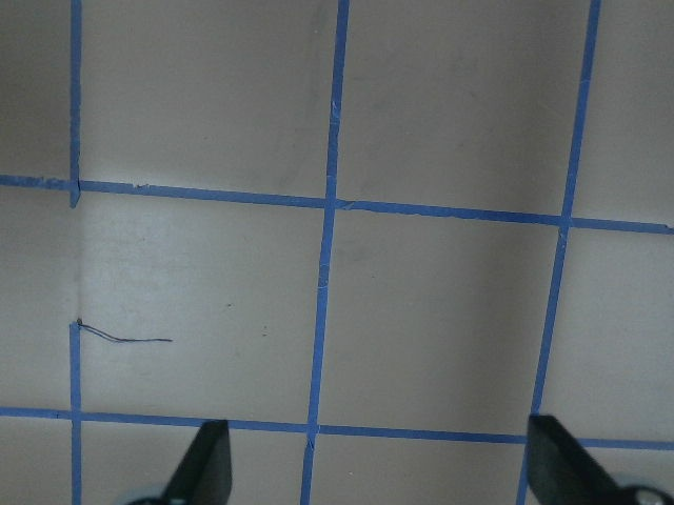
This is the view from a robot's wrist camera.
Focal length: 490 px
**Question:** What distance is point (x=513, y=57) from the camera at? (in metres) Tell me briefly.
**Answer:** Seen from the camera, point (x=513, y=57) lies at a depth of 0.464 metres.

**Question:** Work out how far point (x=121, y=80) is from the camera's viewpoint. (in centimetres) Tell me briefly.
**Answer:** Seen from the camera, point (x=121, y=80) lies at a depth of 45.3 centimetres.

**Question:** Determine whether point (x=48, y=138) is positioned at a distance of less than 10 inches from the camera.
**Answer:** Nope

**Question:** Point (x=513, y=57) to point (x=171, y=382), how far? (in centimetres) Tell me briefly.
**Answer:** The distance separating point (x=513, y=57) and point (x=171, y=382) is roughly 47.0 centimetres.

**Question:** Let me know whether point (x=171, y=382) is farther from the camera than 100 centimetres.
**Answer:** Nope

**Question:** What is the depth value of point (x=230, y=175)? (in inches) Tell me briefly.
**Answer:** Relative to the camera, point (x=230, y=175) sits at a depth of 18.6 inches.

